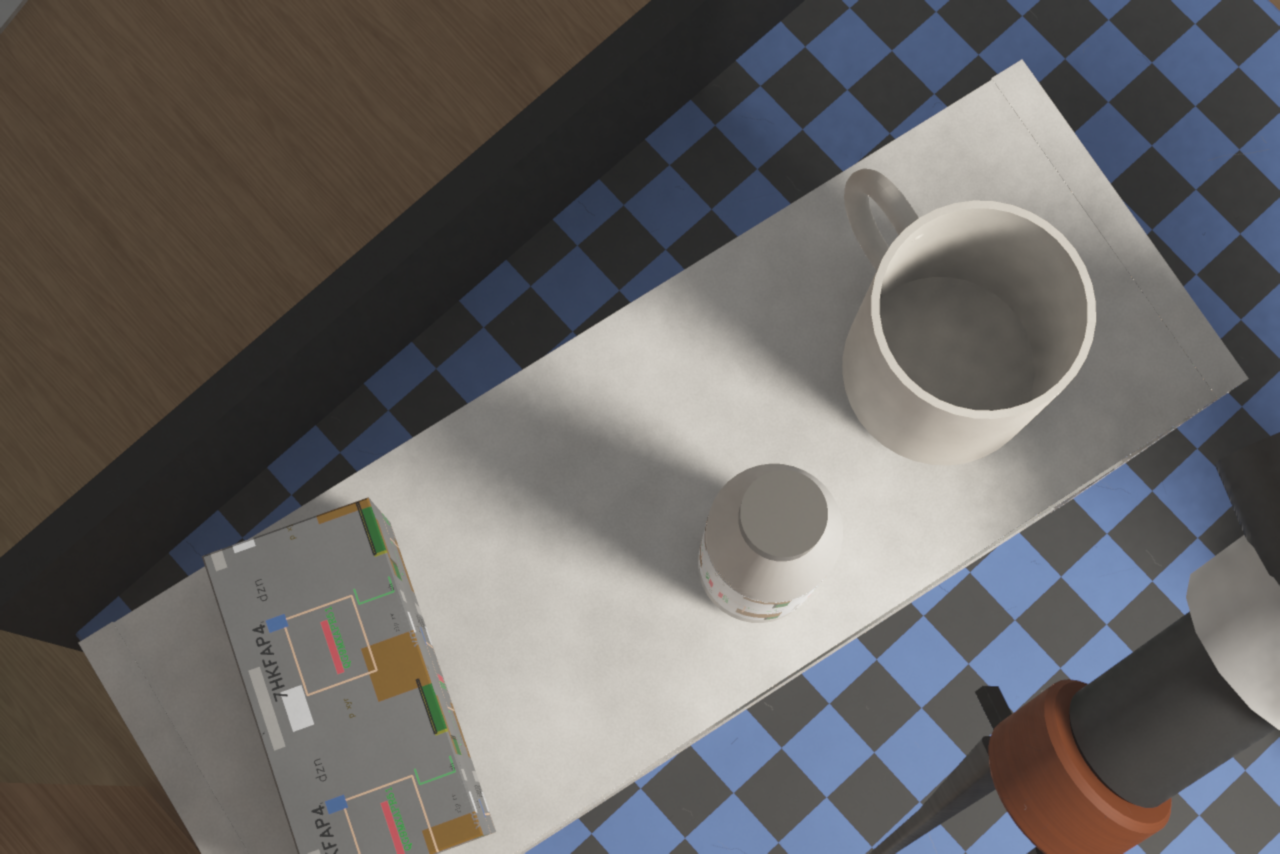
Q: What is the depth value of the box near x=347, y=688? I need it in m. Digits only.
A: 0.732
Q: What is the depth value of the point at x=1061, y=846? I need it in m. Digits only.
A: 0.784
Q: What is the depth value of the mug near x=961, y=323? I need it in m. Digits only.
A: 0.828
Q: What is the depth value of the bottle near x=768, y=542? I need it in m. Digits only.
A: 0.669
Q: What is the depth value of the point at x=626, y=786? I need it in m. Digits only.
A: 1.113
